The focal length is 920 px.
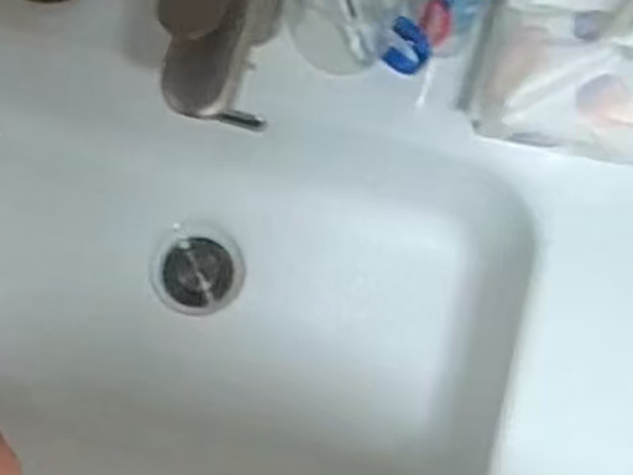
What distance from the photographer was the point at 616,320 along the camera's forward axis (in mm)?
635

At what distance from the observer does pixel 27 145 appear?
72.8cm

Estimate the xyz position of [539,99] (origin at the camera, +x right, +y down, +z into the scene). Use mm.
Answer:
(140, -86, 596)

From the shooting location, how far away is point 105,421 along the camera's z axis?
28.85 inches

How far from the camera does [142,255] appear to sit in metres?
0.757

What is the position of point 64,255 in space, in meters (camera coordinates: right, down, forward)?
(-0.205, 0.015, 0.743)

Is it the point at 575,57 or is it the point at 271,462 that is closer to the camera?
the point at 575,57

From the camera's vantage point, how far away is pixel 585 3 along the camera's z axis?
0.609 meters

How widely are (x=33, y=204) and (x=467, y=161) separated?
347mm

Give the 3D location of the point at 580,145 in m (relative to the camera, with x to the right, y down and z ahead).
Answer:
(0.173, -0.060, 0.620)

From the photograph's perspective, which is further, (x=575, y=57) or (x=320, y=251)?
(x=320, y=251)

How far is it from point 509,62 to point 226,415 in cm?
35.4

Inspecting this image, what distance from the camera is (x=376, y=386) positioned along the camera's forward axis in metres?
0.739

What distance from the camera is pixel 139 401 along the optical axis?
74.2cm

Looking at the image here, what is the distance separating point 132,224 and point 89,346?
10.7cm

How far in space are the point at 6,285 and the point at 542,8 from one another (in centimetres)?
44.8

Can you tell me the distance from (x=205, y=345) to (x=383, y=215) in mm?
181

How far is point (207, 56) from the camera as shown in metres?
0.536

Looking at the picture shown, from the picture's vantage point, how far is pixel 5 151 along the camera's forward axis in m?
0.721

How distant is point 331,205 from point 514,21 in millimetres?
219

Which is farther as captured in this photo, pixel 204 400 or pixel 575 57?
pixel 204 400
